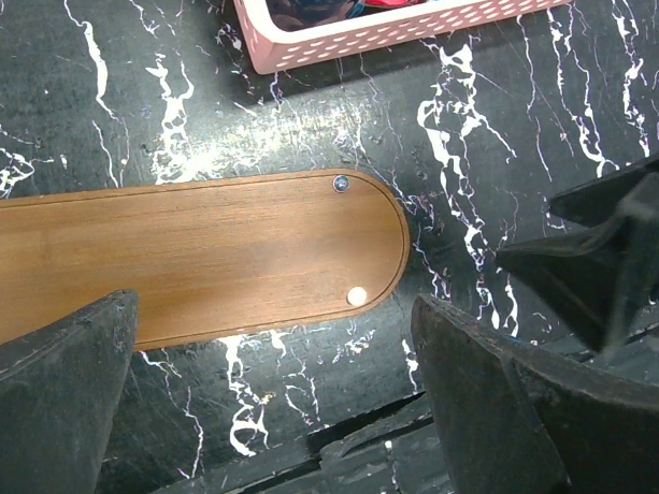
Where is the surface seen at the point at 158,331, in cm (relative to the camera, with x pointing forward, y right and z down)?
(28.1, -10.7, 5.3)

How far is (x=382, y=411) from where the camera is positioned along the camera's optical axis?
0.36m

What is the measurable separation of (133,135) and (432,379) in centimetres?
25.0

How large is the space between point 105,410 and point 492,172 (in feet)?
1.11

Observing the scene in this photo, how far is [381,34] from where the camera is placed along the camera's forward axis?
0.958 ft

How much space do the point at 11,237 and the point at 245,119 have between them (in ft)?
0.55

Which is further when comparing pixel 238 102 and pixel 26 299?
pixel 238 102

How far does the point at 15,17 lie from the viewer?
269 millimetres

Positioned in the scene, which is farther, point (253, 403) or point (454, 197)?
point (454, 197)

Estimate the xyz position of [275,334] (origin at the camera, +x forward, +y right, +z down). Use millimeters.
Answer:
(330, -39, 62)

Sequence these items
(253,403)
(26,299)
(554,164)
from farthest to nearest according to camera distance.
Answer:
(554,164), (253,403), (26,299)

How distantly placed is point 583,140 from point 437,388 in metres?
0.35

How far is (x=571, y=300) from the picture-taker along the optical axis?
0.25 meters

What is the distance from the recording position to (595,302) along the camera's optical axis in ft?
0.78

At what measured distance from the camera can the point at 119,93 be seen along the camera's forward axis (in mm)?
291

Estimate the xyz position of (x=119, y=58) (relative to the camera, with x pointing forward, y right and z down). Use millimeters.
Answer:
(290, -137, -124)

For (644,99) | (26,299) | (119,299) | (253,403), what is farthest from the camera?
(644,99)

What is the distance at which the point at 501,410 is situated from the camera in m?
0.10

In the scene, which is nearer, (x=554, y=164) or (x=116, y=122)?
(x=116, y=122)

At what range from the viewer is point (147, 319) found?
27.9cm

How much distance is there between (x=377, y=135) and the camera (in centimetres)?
34.9

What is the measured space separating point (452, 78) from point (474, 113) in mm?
32

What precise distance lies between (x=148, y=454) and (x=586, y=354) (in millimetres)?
365
